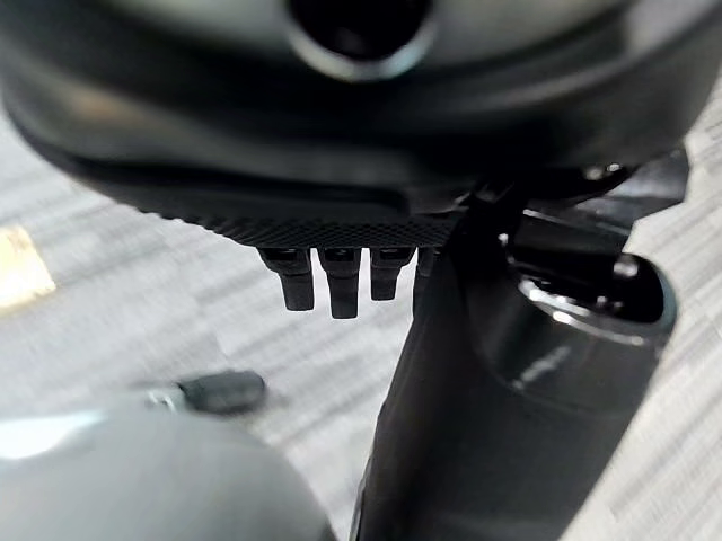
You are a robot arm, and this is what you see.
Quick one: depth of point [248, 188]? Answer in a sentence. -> The distance between the camera and point [248, 188] comes out to 6.1 cm.
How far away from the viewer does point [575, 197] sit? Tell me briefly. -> The camera is separated from point [575, 197] by 6.3 cm.
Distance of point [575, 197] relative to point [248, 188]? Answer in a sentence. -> The real-world distance between point [248, 188] and point [575, 197] is approximately 5.9 cm.
